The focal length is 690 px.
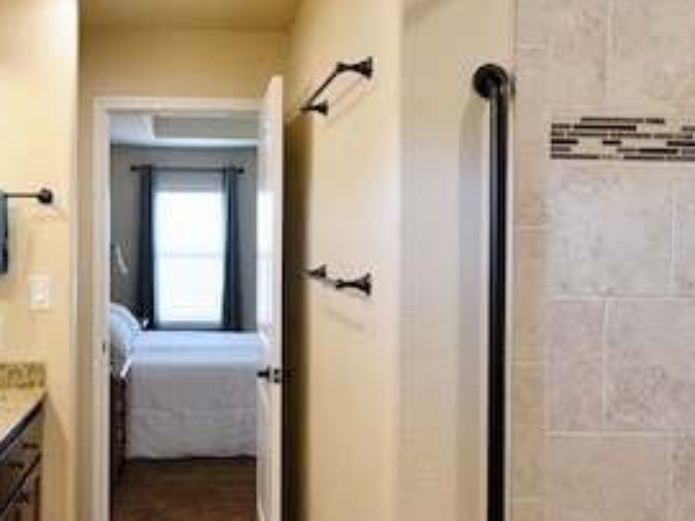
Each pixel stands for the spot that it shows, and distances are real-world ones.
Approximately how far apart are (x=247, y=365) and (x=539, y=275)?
3.21 meters

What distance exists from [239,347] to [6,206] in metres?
2.85

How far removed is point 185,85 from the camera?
3.29 meters

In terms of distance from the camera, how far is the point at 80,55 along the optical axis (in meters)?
3.17

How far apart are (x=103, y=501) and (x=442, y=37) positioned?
8.96 ft

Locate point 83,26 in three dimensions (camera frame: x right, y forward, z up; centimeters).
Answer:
(-131, 315, 115)

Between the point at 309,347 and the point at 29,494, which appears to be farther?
the point at 309,347

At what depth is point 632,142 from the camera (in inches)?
67.6

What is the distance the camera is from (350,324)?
208 centimetres

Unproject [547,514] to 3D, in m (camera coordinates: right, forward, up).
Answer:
(0.44, 1.71, -0.58)

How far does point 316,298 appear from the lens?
8.64ft

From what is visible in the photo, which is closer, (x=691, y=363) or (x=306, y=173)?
(x=691, y=363)

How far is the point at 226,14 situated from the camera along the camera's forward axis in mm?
3085

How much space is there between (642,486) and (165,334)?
4652mm

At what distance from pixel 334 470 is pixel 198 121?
4.10 meters

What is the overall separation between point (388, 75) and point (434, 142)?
207mm

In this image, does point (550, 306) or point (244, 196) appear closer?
point (550, 306)

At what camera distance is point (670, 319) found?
1.76m

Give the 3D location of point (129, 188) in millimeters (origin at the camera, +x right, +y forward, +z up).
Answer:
(-2229, 6621, 728)

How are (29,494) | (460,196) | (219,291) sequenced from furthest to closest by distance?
(219,291) > (29,494) > (460,196)

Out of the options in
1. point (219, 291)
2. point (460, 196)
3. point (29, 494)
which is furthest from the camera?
point (219, 291)

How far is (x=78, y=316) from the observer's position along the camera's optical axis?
2855 millimetres

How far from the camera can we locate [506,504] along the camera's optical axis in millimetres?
1681
